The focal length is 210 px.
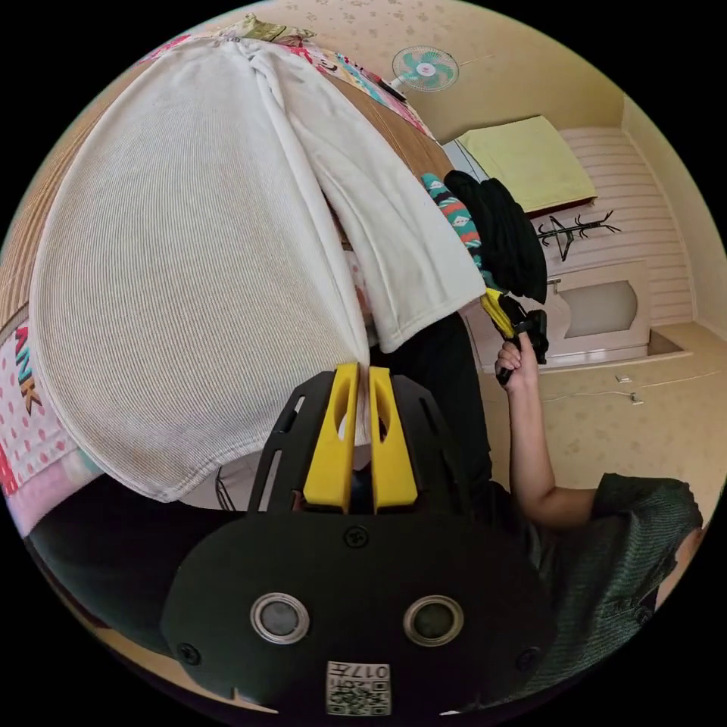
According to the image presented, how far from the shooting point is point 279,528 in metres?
0.05

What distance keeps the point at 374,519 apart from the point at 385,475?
0.065 feet

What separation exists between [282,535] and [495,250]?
62.8 centimetres

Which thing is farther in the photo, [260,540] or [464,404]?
[464,404]

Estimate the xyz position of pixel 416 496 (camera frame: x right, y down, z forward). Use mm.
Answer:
(16, 41, 63)

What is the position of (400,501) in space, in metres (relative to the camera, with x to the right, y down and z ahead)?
(0.011, 0.042, 0.062)

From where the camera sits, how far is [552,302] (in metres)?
1.59

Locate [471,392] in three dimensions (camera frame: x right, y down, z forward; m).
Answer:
(0.206, 0.042, 0.394)

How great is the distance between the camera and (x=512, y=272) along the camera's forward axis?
46.1 centimetres

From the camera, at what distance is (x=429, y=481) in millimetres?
66

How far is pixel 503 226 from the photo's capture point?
0.43 m

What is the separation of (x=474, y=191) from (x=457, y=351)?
488 mm

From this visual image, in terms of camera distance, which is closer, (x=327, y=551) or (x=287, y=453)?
(x=327, y=551)

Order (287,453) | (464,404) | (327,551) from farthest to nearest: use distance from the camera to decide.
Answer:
(464,404) > (287,453) > (327,551)

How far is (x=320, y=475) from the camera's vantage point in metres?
0.07

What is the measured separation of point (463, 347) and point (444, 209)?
40.7 cm

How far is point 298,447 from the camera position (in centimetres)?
7.5

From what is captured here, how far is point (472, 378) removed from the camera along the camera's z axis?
407 millimetres

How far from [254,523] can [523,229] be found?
81.2 cm

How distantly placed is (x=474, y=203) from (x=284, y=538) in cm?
71.9

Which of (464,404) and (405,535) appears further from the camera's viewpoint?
(464,404)

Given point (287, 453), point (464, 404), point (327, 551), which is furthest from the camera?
point (464, 404)

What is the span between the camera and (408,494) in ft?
0.21
